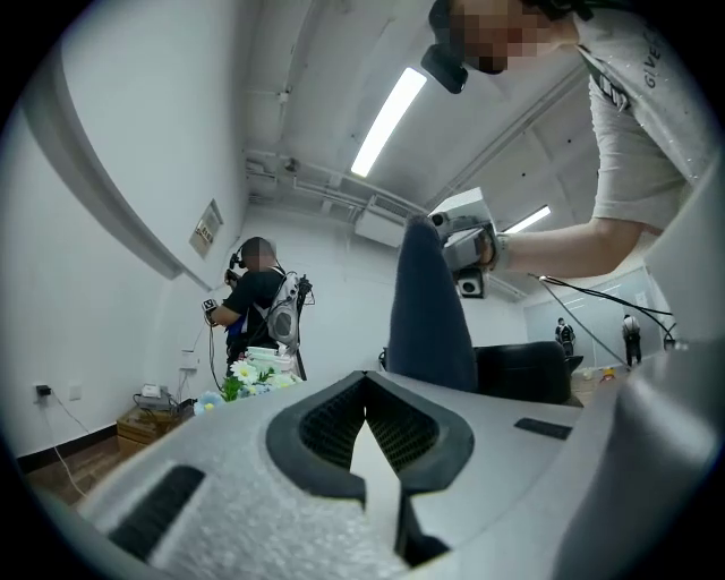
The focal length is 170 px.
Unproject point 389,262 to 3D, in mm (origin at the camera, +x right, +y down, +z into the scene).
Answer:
(496, -509, 3198)

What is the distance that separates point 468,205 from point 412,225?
140 mm

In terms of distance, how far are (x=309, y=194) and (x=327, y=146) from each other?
0.894 metres

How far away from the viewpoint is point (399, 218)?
2.602 meters

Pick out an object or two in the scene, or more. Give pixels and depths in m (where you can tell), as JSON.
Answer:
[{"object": "cloth", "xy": [431, 305], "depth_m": 0.108}, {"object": "kettle", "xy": [522, 373]}]

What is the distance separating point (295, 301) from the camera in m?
0.910

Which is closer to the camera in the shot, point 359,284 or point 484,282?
point 484,282

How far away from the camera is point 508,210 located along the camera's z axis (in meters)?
2.546

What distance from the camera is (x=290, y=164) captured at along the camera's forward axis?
1699mm

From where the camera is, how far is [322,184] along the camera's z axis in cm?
242.5

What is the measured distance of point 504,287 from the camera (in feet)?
13.411

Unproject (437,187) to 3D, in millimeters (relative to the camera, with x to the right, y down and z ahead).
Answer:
(1200, -1631, 2382)

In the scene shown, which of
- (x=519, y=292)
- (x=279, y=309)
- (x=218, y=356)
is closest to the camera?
(x=279, y=309)

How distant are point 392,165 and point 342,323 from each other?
2.438m

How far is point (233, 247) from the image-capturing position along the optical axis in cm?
216.6

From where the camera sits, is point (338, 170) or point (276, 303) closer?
point (276, 303)

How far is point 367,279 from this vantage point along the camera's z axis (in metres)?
2.912

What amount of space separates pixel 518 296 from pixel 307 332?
633.1 centimetres
